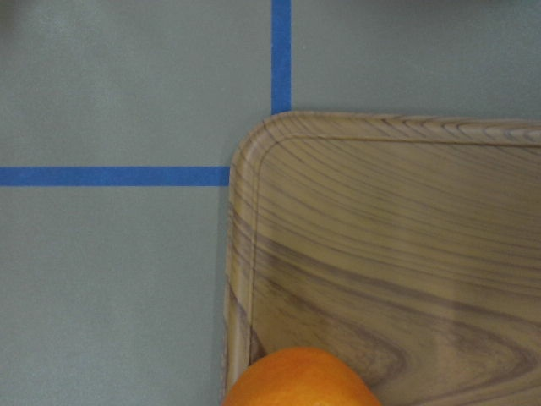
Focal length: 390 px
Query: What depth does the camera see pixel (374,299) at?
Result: 18.2 centimeters
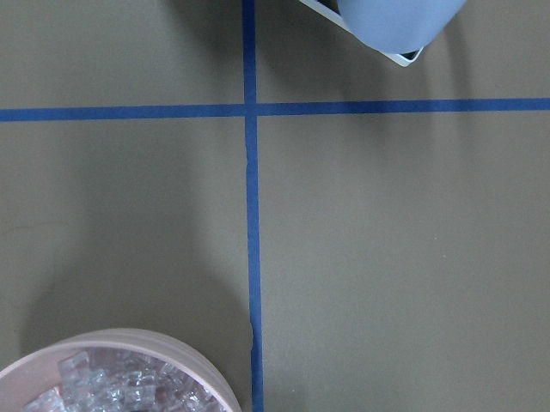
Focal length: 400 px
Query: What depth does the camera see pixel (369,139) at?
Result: 33.5 centimeters
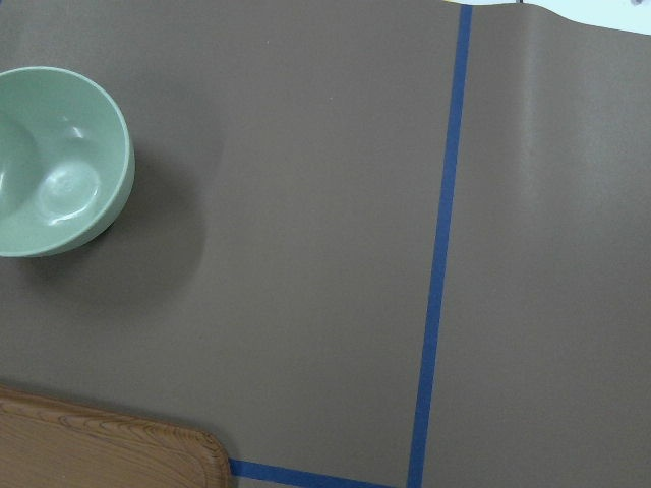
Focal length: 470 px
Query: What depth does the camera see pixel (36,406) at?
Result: 31.4 centimeters
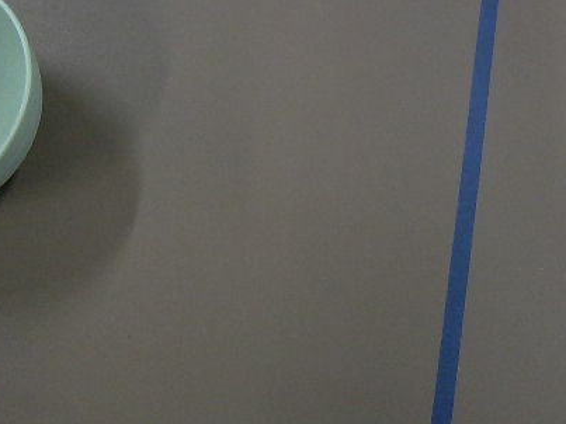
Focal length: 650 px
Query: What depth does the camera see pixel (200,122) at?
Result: 37.0 centimeters
